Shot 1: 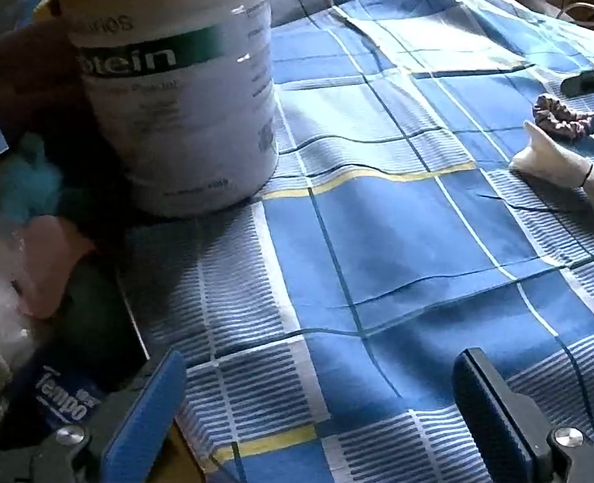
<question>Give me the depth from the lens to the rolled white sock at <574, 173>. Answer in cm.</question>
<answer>25.4 cm.</answer>
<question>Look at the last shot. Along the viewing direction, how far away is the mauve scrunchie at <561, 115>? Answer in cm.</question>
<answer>33.0 cm.</answer>
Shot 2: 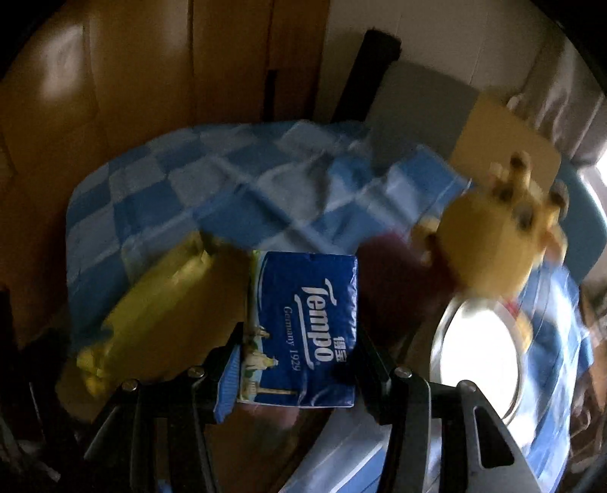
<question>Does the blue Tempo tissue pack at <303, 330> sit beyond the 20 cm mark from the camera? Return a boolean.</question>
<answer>False</answer>
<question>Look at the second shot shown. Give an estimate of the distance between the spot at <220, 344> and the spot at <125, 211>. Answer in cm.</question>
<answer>38.6 cm.</answer>
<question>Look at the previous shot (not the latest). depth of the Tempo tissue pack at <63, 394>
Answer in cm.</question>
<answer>15.4 cm.</answer>
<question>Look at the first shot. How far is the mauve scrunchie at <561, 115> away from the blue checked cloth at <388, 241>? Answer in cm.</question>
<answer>25.7 cm.</answer>
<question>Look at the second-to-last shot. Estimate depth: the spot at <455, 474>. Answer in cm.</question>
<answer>14.7 cm.</answer>
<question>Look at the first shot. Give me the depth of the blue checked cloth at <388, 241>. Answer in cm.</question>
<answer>24.2 cm.</answer>
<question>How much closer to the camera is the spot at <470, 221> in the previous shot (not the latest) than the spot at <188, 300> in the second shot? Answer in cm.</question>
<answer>5.4 cm.</answer>
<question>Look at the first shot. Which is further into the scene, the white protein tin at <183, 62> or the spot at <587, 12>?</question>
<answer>The spot at <587, 12>.</answer>
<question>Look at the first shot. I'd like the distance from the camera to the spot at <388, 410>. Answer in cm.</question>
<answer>16.6 cm.</answer>
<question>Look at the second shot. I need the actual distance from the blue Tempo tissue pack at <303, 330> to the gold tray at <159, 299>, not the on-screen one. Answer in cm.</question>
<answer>28.9 cm.</answer>
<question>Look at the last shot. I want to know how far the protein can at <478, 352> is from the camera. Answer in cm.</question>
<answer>13.1 cm.</answer>
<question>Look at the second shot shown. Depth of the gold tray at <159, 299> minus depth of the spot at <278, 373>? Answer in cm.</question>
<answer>20.3 cm.</answer>
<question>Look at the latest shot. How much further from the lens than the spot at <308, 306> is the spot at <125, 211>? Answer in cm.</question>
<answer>30.2 cm.</answer>
